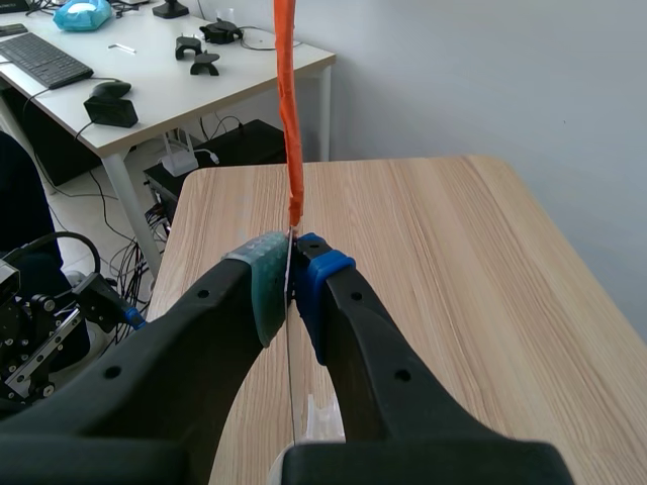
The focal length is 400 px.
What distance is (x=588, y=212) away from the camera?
0.938 meters

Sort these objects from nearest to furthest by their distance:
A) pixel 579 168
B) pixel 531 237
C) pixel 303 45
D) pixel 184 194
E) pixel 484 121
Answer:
pixel 531 237, pixel 184 194, pixel 579 168, pixel 484 121, pixel 303 45

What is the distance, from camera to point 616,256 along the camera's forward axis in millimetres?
934

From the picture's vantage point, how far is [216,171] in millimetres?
739

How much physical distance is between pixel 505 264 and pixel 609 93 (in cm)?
51.8

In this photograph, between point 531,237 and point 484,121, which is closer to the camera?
point 531,237

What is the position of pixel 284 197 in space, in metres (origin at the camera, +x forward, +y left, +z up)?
(0.674, 0.077, 0.073)

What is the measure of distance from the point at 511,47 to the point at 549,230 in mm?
528

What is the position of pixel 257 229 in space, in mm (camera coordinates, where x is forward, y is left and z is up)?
(618, 113, 17)

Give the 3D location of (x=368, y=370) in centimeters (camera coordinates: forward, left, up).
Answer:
(6.6, -0.6, -2.2)

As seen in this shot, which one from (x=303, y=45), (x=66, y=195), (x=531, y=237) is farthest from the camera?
(x=66, y=195)

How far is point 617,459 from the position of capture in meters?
0.377

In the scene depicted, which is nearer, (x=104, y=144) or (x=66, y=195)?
(x=104, y=144)

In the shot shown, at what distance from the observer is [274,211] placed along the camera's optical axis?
2.132 ft

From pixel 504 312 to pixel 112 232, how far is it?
1.941 metres

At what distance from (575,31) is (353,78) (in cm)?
71.9

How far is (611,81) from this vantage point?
2.572 feet

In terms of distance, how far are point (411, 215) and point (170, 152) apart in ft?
3.366

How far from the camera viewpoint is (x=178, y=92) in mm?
1162

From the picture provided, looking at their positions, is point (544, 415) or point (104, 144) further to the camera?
point (104, 144)

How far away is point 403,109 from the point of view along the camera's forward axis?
1246mm

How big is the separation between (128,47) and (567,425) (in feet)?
5.624

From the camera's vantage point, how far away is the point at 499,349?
46.3cm
